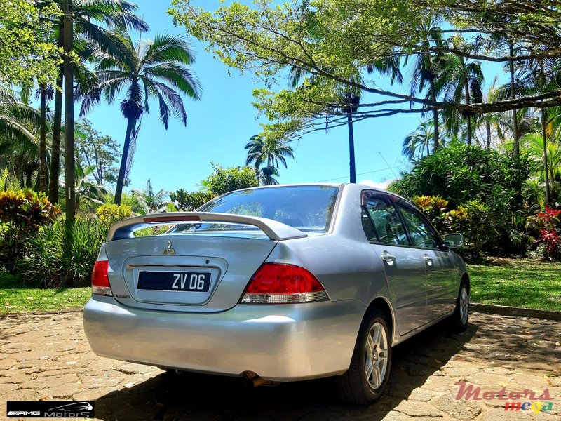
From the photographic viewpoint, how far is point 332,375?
103 inches

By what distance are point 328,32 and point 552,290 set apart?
659 cm

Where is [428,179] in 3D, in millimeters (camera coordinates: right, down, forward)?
(5198, -1094, 15625)

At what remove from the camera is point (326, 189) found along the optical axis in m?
3.59

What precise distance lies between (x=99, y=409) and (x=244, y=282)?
59.2 inches

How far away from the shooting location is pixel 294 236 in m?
2.68

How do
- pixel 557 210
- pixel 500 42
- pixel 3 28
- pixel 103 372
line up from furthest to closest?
pixel 557 210
pixel 500 42
pixel 3 28
pixel 103 372

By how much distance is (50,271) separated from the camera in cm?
959

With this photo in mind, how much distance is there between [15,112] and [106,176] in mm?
33196

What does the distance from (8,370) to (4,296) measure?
505cm

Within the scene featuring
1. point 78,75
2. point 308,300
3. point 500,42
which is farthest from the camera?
point 78,75

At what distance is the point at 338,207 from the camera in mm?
3246

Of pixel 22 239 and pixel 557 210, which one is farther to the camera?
pixel 557 210

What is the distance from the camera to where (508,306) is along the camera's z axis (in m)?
6.40

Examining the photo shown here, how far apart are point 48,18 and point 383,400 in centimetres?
1470

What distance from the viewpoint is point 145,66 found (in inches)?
952

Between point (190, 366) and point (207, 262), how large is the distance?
23.3 inches

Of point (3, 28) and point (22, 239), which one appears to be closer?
point (3, 28)

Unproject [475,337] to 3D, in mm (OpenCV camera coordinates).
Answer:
(2206, 1437, 5035)

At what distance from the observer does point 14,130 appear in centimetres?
2344

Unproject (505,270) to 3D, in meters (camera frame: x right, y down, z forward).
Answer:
(5.61, 1.50, 11.12)

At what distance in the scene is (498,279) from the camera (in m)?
9.44

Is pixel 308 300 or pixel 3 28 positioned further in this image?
pixel 3 28
